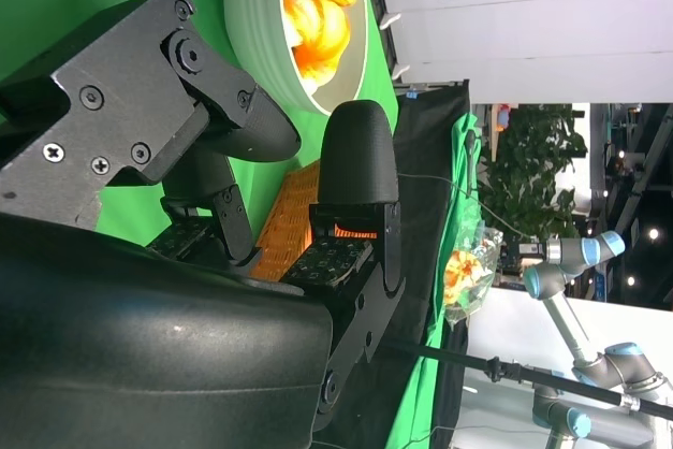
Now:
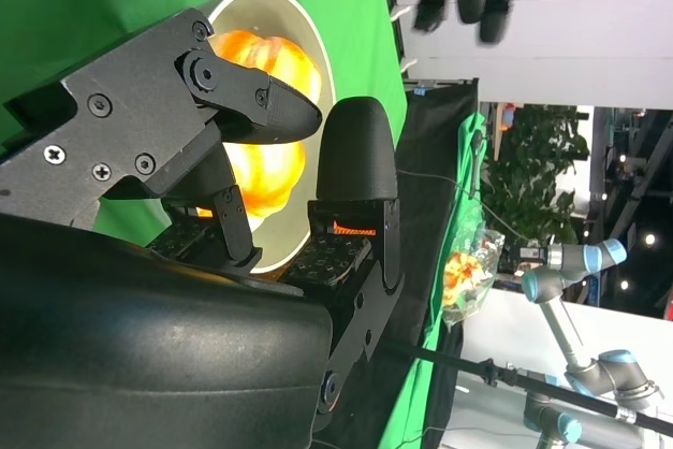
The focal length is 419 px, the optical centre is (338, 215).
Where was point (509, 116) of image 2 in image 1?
[504, 117]
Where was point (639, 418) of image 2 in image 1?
[643, 405]
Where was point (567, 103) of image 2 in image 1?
[562, 102]
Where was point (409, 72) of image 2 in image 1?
[402, 78]
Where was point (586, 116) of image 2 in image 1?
[582, 114]
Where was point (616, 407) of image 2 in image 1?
[620, 395]
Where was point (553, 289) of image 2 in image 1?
[555, 284]
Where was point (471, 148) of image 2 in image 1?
[465, 148]
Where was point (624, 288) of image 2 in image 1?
[630, 284]
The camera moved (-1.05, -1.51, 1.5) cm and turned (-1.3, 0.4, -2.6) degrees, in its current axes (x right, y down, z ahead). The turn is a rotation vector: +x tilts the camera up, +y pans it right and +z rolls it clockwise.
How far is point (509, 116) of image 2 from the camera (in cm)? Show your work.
Same point in image 1: (504, 117)
Lens distortion: small
Without the rotation = (504, 117) rotated by (1.3, -0.4, 2.6) degrees = (506, 115)
Shift in x = 506 − 509 = -3 px, too small to triangulate
Estimated depth ≈ 368.1 cm
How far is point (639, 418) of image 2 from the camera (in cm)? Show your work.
Same point in image 1: (643, 405)
Lens distortion: small
Without the rotation = (643, 405) rotated by (1.3, -0.4, 2.6) degrees = (627, 406)
Shift in x = 627 − 639 = -12 px
Pixels from centre = 627 − 338 = 289 px
Depth = (focal length × move right − pixels from centre × move ahead) ÷ shift = (419 × (-1.05) − 289 × 1.5) ÷ (-12) = (-439.95 − 433.5) ÷ (-12) = -873.45 ÷ (-12) = 72.8 cm
